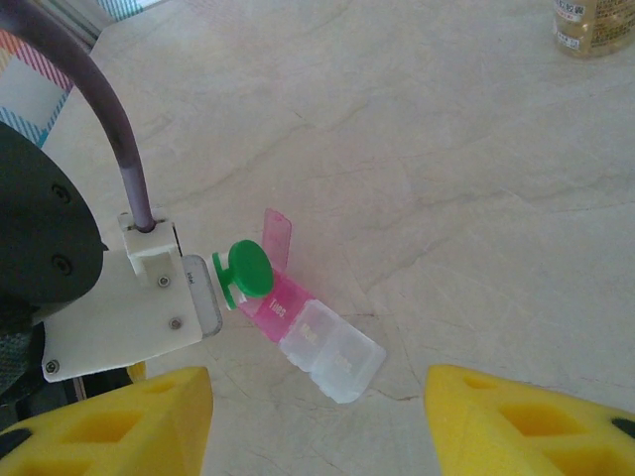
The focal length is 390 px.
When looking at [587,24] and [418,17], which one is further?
[418,17]

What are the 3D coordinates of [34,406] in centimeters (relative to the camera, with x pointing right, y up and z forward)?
(-12.8, -7.7, 17.8)

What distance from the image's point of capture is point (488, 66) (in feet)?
0.913

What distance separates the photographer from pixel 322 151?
326mm

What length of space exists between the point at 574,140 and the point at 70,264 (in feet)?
0.865

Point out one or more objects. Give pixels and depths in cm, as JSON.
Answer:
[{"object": "table", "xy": [446, 149], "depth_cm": 27.0}]

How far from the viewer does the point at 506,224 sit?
0.761 feet

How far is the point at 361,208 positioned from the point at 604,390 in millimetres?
173

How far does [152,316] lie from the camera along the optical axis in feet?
0.569

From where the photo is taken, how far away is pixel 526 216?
0.228 m

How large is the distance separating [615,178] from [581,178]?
0.050 feet

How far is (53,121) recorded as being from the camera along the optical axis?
70.9 centimetres

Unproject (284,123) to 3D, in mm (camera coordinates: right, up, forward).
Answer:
(-27, 108, 363)

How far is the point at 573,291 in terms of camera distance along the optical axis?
20.3 centimetres

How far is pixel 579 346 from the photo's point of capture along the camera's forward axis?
7.59 inches

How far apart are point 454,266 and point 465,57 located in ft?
0.543

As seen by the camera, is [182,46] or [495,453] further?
[182,46]

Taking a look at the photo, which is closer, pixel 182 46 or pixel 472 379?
pixel 472 379
